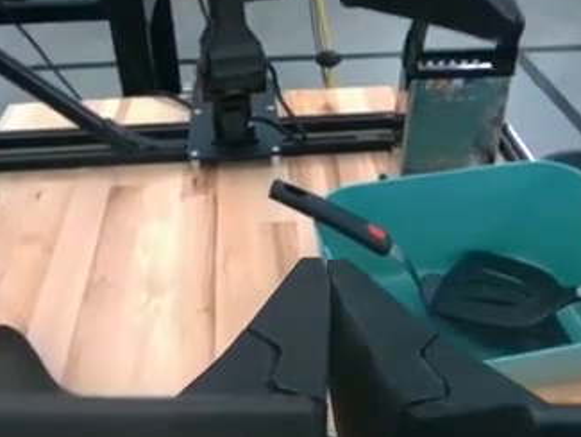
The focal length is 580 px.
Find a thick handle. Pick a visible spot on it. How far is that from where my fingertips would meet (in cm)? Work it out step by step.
Where the fingertips would meet: at (334, 284), depth ≈ 10.9 cm
Thick handle: at (331, 215), depth ≈ 50.5 cm
Forward = object depth - fingertip depth = 50.5 - 10.9 = 39.6 cm
Right of the fingertips ≈ 3.6 cm
Down from the fingertips ≈ 0.8 cm
Distance = sqrt(forward^2 + right^2 + down^2) = sqrt(39.6^2 + 3.6^2 + 0.8^2) = 39.8 cm
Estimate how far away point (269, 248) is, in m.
0.655
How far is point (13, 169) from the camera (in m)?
0.781
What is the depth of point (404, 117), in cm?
64.3
